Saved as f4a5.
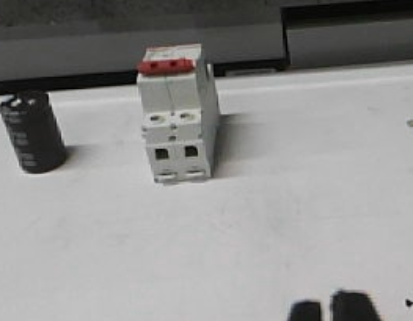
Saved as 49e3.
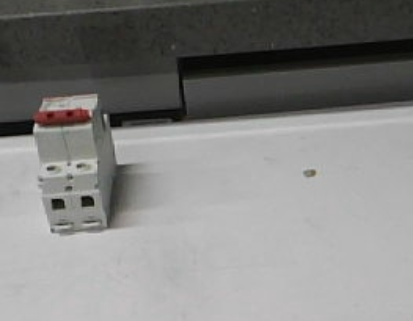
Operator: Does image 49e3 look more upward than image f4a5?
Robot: yes
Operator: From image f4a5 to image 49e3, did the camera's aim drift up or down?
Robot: up
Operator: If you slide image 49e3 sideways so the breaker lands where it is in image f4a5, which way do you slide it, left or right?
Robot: right
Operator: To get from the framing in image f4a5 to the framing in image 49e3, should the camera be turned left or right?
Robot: right
